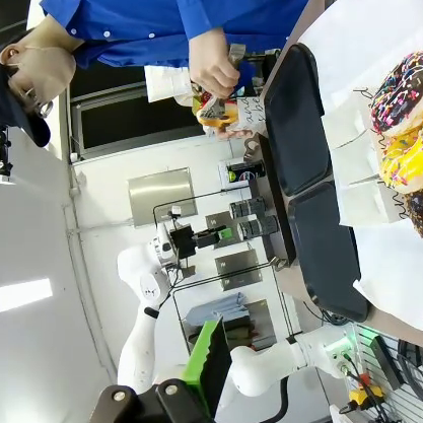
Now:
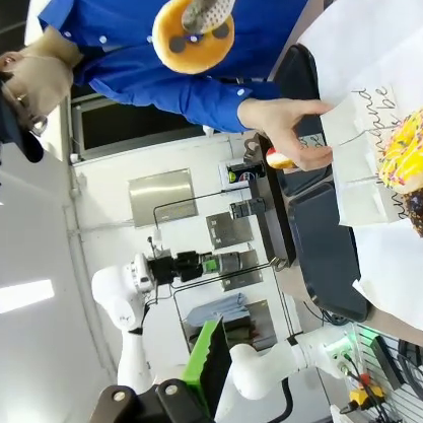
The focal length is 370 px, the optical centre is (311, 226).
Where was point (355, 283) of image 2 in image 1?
[355, 283]
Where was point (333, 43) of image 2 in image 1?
[334, 42]
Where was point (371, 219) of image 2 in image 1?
[372, 219]
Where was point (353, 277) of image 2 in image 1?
[353, 277]
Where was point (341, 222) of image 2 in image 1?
[341, 222]
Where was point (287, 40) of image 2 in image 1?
[288, 39]
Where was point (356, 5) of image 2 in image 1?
[357, 5]
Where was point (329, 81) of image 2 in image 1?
[330, 81]
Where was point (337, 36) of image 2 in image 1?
[338, 35]
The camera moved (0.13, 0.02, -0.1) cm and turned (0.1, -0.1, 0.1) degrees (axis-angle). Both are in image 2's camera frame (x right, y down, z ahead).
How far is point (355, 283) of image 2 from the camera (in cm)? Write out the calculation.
Same point in image 1: (355, 283)
Lens distortion: small
Without the rotation = (355, 283) rotated by (-0.1, 0.1, -0.1) degrees = (356, 284)
Parallax in x = 356 − 355 = 1 px, too small to triangulate
Depth by eye ≈ 57.9 cm
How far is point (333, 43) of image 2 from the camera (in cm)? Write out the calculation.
Same point in image 1: (334, 42)
Lens distortion: too large to triangulate
Depth by eye ≈ 50.5 cm
